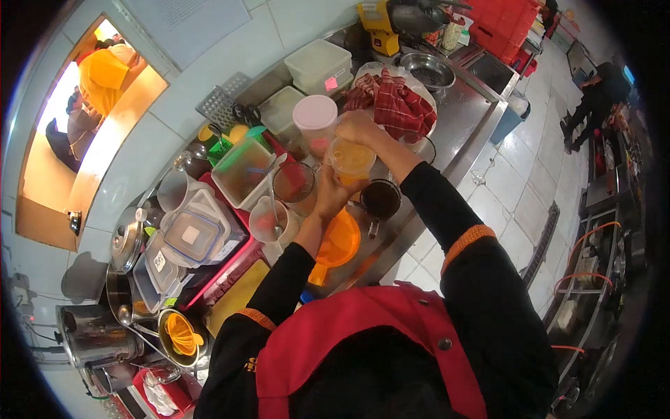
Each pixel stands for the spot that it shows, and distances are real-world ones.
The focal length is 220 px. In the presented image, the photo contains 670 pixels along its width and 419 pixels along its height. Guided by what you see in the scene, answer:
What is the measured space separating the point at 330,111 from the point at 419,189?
265 mm

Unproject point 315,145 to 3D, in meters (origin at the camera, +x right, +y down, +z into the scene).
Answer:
(-0.041, -0.173, 0.552)

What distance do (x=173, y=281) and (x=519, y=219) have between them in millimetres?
2061

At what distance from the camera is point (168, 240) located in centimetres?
39.5

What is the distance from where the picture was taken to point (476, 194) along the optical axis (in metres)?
1.336

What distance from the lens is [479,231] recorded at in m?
0.232

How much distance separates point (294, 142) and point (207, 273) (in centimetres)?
45.3

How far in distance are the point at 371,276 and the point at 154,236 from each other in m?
0.546

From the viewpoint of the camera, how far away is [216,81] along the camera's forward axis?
458mm

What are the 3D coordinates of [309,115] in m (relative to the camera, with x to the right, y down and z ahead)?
(-0.046, -0.208, 0.439)

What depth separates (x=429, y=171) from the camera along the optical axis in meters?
0.308

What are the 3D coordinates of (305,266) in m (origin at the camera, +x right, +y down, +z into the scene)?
(-0.044, 0.100, 0.378)

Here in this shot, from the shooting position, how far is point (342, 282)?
0.502 m

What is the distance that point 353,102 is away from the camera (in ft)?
1.679

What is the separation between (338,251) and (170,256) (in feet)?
1.287

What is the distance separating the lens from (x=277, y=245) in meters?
0.444

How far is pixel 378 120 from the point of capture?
19.00 inches

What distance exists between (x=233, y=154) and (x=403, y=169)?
0.390 meters
